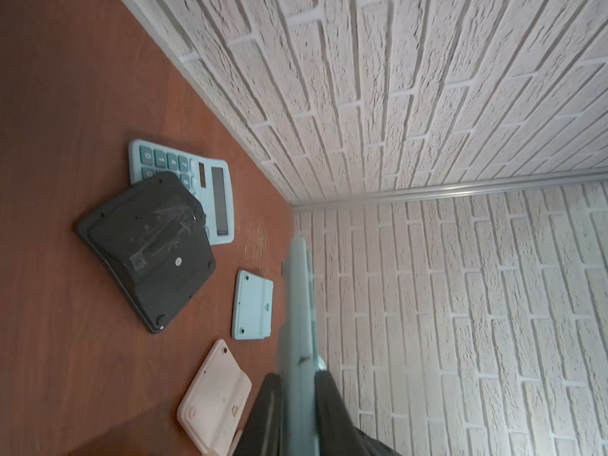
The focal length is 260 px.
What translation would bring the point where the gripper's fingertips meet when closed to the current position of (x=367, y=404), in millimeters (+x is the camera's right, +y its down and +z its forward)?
(187, 433, 648)

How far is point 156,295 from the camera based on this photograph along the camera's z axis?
0.276 meters

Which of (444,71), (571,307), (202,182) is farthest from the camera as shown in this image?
(571,307)

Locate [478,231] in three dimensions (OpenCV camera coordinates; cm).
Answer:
(52.8, 1.2, 78.3)

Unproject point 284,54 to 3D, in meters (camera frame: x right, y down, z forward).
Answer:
(-0.031, -0.248, 0.398)

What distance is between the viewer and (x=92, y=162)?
9.49 inches

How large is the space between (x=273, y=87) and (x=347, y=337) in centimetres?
68.2

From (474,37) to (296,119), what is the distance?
307 mm

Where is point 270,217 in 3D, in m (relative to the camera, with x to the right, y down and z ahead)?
(-0.090, -0.023, 0.686)

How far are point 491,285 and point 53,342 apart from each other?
3.015 feet

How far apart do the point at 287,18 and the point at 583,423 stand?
40.67 inches

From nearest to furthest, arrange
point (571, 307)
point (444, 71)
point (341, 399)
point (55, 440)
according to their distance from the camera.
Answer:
point (341, 399) → point (55, 440) → point (444, 71) → point (571, 307)

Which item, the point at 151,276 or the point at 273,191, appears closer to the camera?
the point at 151,276

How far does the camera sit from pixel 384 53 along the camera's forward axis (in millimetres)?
401

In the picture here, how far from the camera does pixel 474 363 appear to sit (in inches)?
27.67

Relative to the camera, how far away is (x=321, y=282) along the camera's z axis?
860 millimetres

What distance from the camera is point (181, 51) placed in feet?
1.243

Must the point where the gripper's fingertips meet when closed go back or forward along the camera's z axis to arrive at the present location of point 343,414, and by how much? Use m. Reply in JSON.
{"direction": "back", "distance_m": 0.025}

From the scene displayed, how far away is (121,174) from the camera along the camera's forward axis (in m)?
0.271

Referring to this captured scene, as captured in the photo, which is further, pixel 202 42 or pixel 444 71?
pixel 444 71

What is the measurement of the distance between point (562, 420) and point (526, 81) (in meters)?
0.750

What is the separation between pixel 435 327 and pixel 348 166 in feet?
1.661

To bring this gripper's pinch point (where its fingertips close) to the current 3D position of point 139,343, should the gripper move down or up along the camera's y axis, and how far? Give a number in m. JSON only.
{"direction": "down", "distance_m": 0.067}

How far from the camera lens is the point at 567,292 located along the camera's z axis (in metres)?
0.694

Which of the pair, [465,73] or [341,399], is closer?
[341,399]

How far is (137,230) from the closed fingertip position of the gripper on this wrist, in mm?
227

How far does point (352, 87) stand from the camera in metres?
0.458
